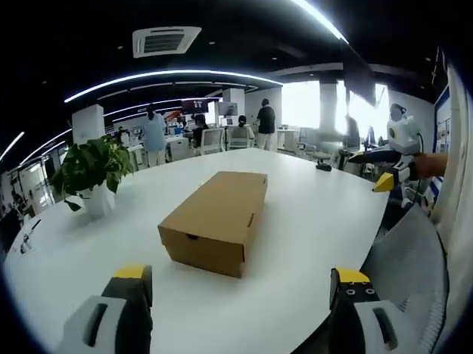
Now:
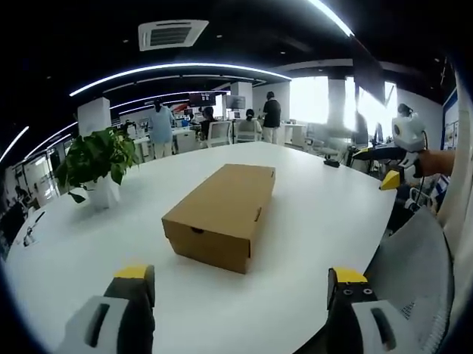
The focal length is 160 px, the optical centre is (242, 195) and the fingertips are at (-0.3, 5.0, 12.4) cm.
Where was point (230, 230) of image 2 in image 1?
[224, 236]
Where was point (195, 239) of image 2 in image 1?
[190, 245]
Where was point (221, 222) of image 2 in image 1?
[215, 228]
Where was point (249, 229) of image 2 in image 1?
[242, 234]
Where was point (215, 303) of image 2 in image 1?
[211, 307]
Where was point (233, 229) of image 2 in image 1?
[226, 234]
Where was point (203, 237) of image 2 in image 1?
[198, 243]
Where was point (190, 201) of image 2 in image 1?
[185, 209]
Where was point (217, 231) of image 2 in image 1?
[211, 237]
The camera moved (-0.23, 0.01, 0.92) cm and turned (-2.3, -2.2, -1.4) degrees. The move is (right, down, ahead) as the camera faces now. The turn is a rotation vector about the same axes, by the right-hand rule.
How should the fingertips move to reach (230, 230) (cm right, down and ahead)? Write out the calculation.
In image 1: (224, 236)
Lens distortion: small
With the camera's turn undone = (224, 236) rotated by (2.3, 2.2, 1.4) degrees = (229, 229)
Shift in x = 229 - 230 = -1 px, too small to triangulate
Depth: about 22.2 cm
Right of the camera = (x - centre x) * depth / focal length = (230 - 242) * 22.2 / 160 = -1.7 cm
Down from the camera = (y - centre y) * depth / focal length = (230 - 195) * 22.2 / 160 = 4.9 cm
From the fingertips = (right, down, depth) - fingertips = (-1.7, 4.9, 22.2) - (-0.3, 5.0, 12.4) = (-1.4, -0.1, 9.8) cm
Between the fingers? no
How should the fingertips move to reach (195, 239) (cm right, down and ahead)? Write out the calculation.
In image 1: (190, 245)
Lens distortion: small
With the camera's turn undone = (190, 245) rotated by (2.3, 2.2, 1.4) degrees = (196, 236)
Shift in y = 236 - 239 = -3 px, too small to triangulate
Depth: about 24.0 cm
Right of the camera: about -7.4 cm
Down from the camera: about 7.0 cm
From the fingertips = (right, down, depth) - fingertips = (-7.4, 7.0, 24.0) - (-0.3, 5.0, 12.4) = (-7.1, 2.0, 11.6) cm
Between the fingers? no
